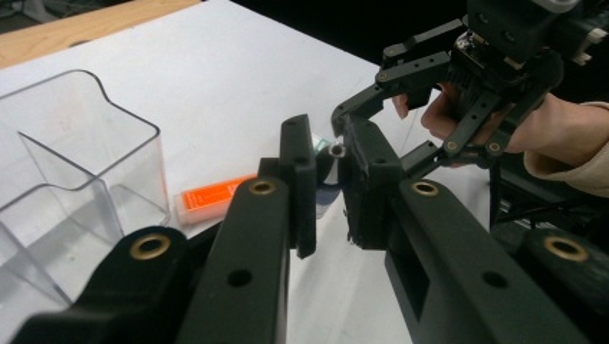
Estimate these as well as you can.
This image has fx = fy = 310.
[request] Between the spot at 290,86 and the spot at 389,300, which is further from where the shot was taken?
[reply] Between the spot at 389,300 and the spot at 290,86, the more distant from the lens is the spot at 290,86.
[request] Can you tell how far the spot at 30,43 is from the camera?
[reply] The spot at 30,43 has a depth from the camera of 14.9 in.
[request] Next, the distance between the spot at 389,300 and the spot at 167,155.
[reply] The 3D distance between the spot at 389,300 and the spot at 167,155 comes to 8.8 in.
[request] Work out how far the spot at 387,66 is from the camera's viewpoint.
[reply] The spot at 387,66 appears at a camera distance of 8.8 in.
[request] The spot at 52,182 vs the spot at 167,155, which is nearer the lens?
[reply] Looking at the spot at 52,182 and the spot at 167,155, what sits nearer the lens is the spot at 52,182.
[request] Determine the distance from the spot at 387,66 to the spot at 372,258.
[reply] The distance from the spot at 387,66 to the spot at 372,258 is 5.9 in.
